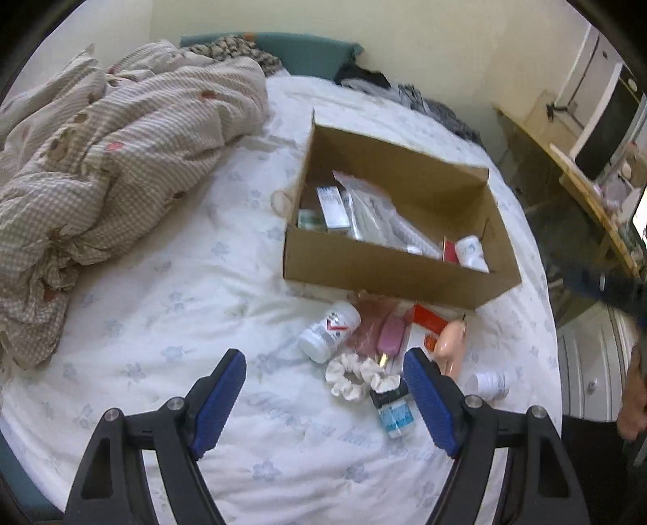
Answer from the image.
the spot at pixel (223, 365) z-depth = 93 millimeters.
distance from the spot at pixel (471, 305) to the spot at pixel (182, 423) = 340 millimeters.
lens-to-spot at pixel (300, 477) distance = 166 millimeters.
